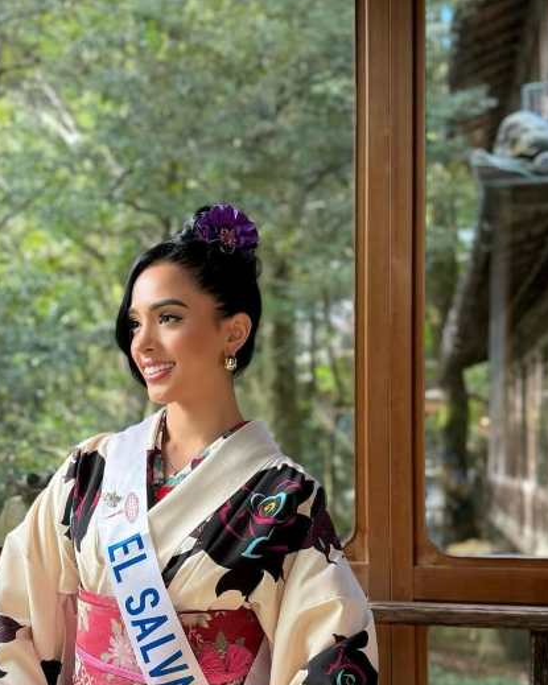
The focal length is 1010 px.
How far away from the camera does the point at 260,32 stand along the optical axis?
23.8 feet

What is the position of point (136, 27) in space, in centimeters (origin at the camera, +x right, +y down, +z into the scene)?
(-96, -216, 724)

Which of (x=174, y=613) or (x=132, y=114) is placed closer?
(x=174, y=613)

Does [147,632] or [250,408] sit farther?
[250,408]

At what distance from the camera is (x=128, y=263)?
7091mm

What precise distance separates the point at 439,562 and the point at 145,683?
1.20 meters

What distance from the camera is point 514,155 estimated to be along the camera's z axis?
204 inches

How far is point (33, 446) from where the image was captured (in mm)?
6110

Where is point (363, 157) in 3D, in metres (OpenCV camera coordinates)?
(0.25, -0.51, 2.96)

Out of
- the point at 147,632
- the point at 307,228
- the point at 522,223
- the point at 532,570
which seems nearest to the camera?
the point at 147,632

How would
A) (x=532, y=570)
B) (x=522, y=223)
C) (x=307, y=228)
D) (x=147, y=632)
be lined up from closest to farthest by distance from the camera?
(x=147, y=632) → (x=532, y=570) → (x=522, y=223) → (x=307, y=228)

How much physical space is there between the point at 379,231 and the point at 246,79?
4634 millimetres

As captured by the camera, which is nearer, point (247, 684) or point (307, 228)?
point (247, 684)

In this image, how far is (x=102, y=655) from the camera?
6.23ft

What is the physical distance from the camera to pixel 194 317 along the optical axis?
76.6 inches

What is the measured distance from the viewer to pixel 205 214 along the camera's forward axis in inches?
78.5

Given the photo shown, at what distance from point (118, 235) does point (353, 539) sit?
4.67 metres

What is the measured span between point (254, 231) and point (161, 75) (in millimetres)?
5435

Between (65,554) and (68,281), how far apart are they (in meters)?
5.12

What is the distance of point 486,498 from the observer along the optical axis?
7.50m

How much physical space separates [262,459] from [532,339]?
211 inches

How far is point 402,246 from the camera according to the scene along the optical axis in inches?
115

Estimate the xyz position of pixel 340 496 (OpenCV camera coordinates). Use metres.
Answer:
(0.48, 1.12, 7.33)
